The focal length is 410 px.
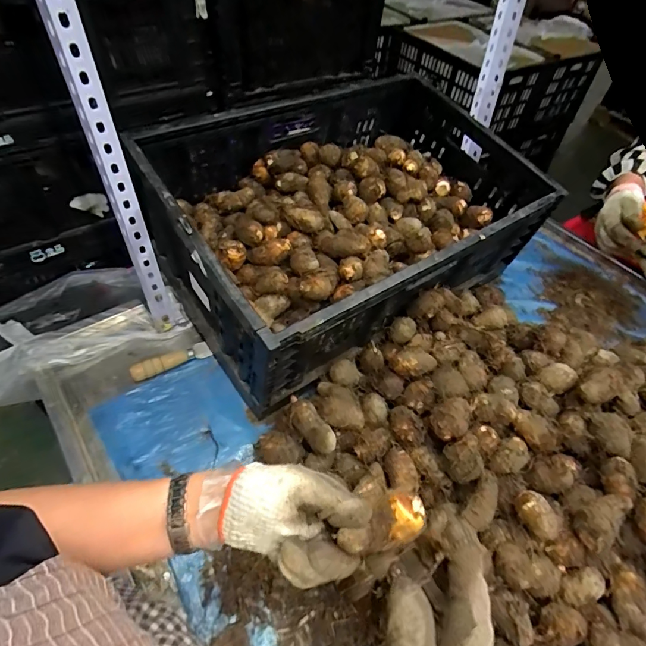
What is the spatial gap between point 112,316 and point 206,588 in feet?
1.49

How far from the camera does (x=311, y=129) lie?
0.77 metres

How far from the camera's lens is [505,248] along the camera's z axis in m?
0.76

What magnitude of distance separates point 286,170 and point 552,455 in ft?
2.00

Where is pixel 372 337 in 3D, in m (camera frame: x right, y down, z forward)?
(0.082, 0.024, 0.680)

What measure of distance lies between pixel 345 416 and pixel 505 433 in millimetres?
213

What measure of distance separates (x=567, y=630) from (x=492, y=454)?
18.5cm

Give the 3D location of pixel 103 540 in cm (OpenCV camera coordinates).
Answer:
(-17.0, 16.8, 31.9)

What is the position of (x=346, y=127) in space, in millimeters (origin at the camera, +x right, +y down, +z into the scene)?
(46, -386, 816)

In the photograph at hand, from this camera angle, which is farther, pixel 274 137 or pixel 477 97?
pixel 477 97

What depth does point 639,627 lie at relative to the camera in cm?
42.2

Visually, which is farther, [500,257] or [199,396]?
[500,257]

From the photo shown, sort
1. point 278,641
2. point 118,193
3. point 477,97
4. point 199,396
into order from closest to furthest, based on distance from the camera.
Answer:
1. point 278,641
2. point 118,193
3. point 199,396
4. point 477,97

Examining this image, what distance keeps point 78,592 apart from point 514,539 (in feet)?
1.45

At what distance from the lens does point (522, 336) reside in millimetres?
636

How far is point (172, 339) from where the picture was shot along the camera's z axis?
0.71 metres

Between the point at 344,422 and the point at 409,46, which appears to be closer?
the point at 344,422

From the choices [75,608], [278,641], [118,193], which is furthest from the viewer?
[118,193]

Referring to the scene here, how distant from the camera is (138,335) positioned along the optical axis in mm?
701

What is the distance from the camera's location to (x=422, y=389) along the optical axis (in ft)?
1.87

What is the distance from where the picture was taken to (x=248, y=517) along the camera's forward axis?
325 millimetres

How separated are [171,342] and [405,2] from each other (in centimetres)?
179.8

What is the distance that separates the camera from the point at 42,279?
879 millimetres
